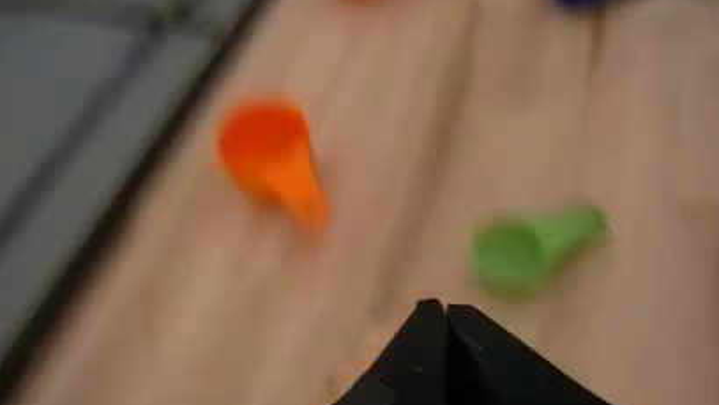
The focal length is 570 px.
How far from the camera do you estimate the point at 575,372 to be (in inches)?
15.96

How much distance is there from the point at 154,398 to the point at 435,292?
0.23 meters

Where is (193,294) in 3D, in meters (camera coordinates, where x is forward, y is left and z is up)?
(0.485, 0.138, -0.077)

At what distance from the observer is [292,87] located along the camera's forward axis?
0.62 meters

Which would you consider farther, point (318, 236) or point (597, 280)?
point (318, 236)

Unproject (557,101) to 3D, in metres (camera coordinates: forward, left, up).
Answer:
(0.566, -0.199, 0.101)

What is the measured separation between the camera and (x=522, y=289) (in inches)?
17.72

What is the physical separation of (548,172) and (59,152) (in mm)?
1847

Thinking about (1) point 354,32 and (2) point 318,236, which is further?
(1) point 354,32

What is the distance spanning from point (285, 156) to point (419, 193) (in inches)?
4.87

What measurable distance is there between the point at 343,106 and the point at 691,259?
35.3 cm

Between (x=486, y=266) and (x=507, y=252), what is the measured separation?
0.03 meters

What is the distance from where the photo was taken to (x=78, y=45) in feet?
7.51

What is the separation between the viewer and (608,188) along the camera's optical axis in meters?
0.50

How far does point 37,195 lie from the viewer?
1.85 meters

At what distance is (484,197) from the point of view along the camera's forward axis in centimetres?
50.7

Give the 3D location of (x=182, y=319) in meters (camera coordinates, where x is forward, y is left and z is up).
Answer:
(0.472, 0.143, -0.096)

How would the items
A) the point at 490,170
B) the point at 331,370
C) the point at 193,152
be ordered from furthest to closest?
1. the point at 193,152
2. the point at 490,170
3. the point at 331,370

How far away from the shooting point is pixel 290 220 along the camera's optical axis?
0.52 m

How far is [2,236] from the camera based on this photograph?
1.76 metres

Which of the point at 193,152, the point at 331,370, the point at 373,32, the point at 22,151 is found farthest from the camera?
the point at 22,151

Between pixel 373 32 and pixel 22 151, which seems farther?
pixel 22 151

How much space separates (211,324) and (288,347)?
6.9 cm
